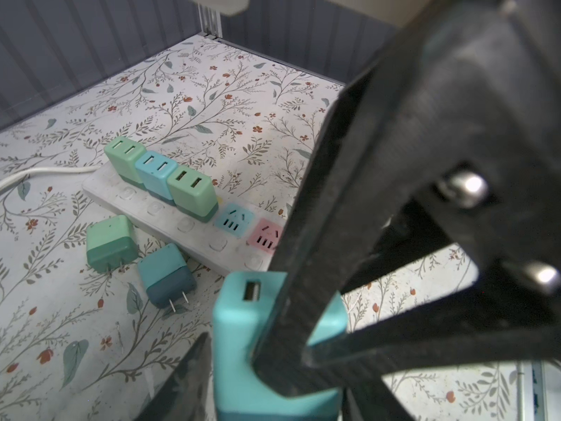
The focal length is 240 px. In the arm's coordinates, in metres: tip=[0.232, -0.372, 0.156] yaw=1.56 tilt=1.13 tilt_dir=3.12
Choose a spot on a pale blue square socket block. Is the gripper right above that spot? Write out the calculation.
Pale blue square socket block: pixel (154, 165)
Where the gripper would land: (270, 347)
Error right in the image ≈ -0.115 m
Error up in the image ≈ 0.163 m
Image right, in the arm's axes = (cos(yaw), sin(yaw)) = (cos(1.56), sin(1.56)) = (0.011, 1.000)
Image up, in the arm's axes = (-sin(yaw), cos(yaw)) = (-1.000, 0.011)
Move = error right · image right + error up · image up = -0.115 · (0.011, 1.000) + 0.163 · (-1.000, 0.011) = (-0.164, -0.113) m
New position = tip + move = (0.232, -0.372) + (-0.164, -0.113) = (0.068, -0.485) m
Length of the move = √((-0.164)² + (-0.113)²) = 0.199 m
Lined up (within 0.02 m)? 0.199 ≥ 0.02, so no
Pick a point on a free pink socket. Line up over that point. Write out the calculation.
Free pink socket: pixel (266, 235)
Where the gripper would land: (270, 347)
Error right in the image ≈ -0.001 m
Error up in the image ≈ 0.117 m
Image right, in the arm's axes = (cos(yaw), sin(yaw)) = (cos(1.56), sin(1.56)) = (0.011, 1.000)
Image up, in the arm's axes = (-sin(yaw), cos(yaw)) = (-1.000, 0.011)
Move = error right · image right + error up · image up = -0.001 · (0.011, 1.000) + 0.117 · (-1.000, 0.011) = (-0.117, 0.000) m
New position = tip + move = (0.232, -0.372) + (-0.117, 0.000) = (0.115, -0.372) m
Length of the move = √((-0.117)² + 0.000²) = 0.117 m
Lined up already (within 0.02 m)? 0.117 ≥ 0.02, so no
